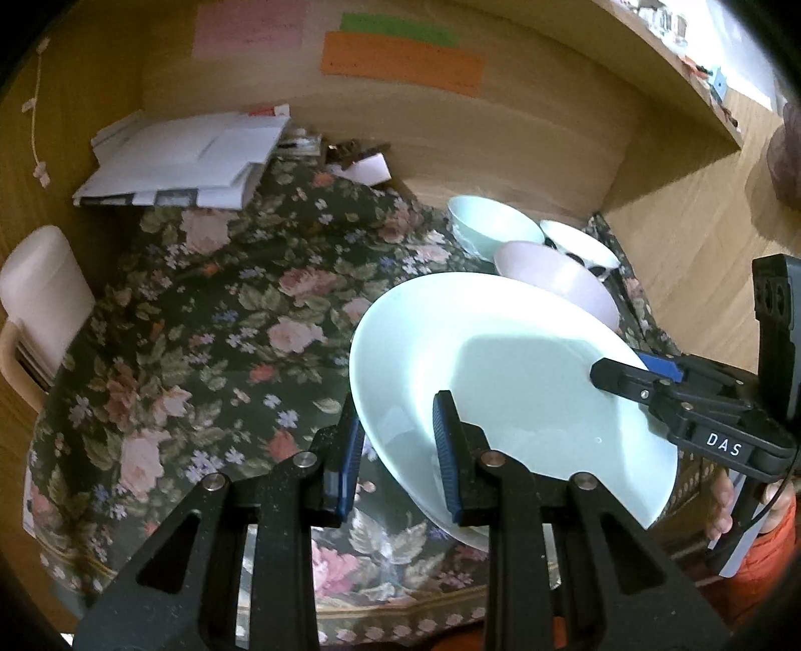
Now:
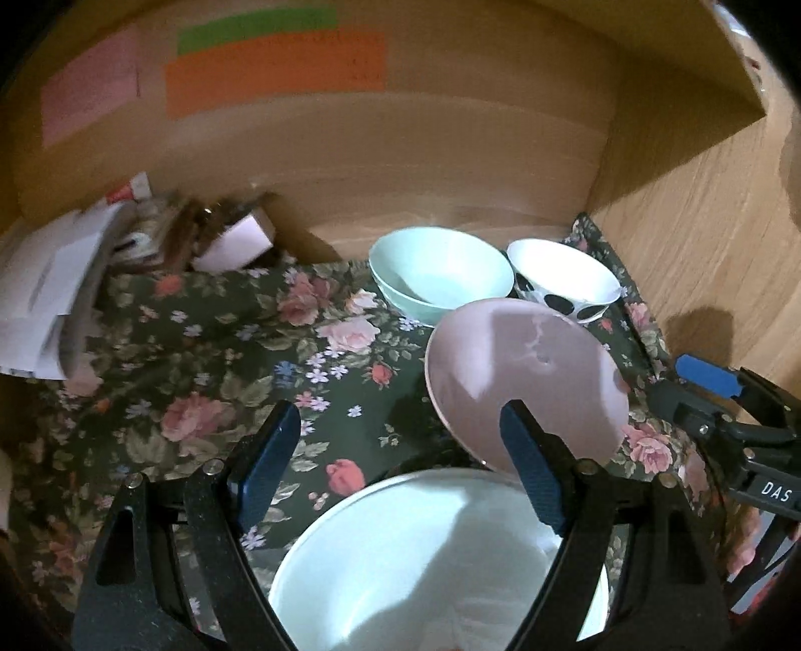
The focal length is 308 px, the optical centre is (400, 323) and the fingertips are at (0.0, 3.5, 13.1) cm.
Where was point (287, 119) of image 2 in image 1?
[409, 99]
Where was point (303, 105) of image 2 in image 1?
[420, 93]
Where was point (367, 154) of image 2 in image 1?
[456, 137]
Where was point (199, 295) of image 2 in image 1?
[340, 193]
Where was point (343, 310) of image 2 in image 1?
[421, 240]
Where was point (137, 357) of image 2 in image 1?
[273, 227]
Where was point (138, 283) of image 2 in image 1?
[301, 170]
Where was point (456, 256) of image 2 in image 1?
[504, 221]
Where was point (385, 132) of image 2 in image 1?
[471, 126]
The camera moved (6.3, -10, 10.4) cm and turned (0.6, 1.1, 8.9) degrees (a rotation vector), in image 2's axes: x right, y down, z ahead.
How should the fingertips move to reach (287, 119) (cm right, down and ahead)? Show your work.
Match in image 1: (409, 99)
Lens distortion: too large to triangulate
Depth ≈ 22.1 cm
Right of the camera ≈ -10.3 cm
Down from the camera ≈ -18.6 cm
From the fingertips = (right, down, depth) - fingertips = (-10.3, -18.6, 22.1) - (0.0, 3.5, 13.1) = (-10.3, -22.1, 9.0) cm
Between the fingers? no
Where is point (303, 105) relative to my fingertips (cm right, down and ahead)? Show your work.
Match in image 1: (420, 93)
Lens distortion: too large to triangulate
Depth ≈ 21.6 cm
Right of the camera ≈ -8.8 cm
Down from the camera ≈ -19.6 cm
From the fingertips = (right, down, depth) - fingertips = (-8.8, -19.6, 21.6) - (0.0, 3.5, 13.1) = (-8.8, -23.1, 8.5) cm
Between the fingers? no
